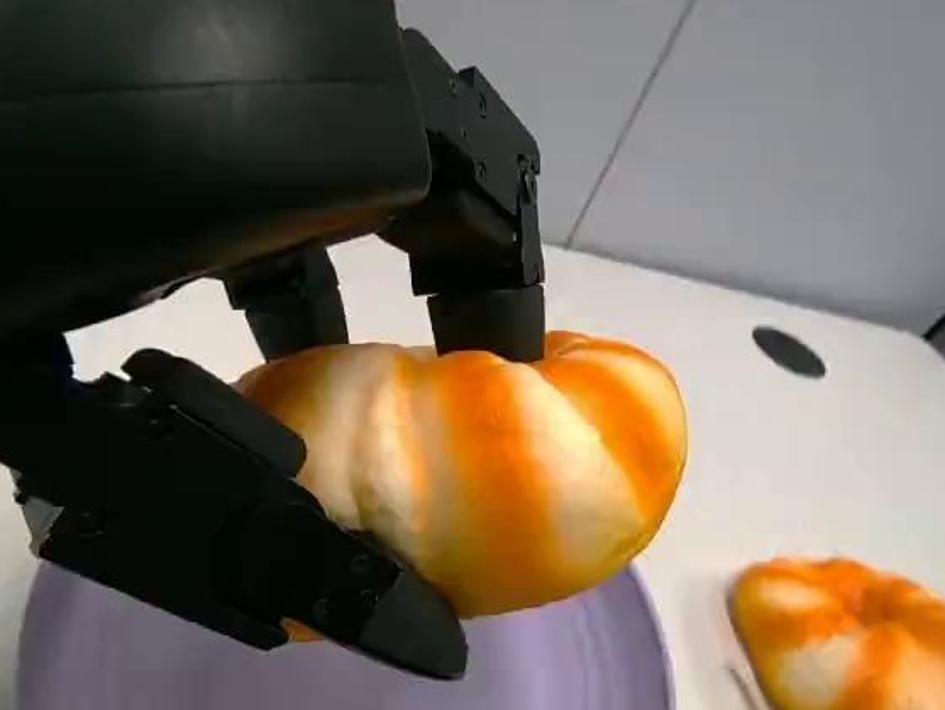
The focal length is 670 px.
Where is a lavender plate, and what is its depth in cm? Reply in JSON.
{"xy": [129, 692], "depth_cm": 17.6}
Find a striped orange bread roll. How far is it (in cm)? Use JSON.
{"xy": [862, 658], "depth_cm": 21.2}
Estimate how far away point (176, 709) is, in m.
0.180
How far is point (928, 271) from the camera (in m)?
0.467
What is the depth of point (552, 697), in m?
0.212
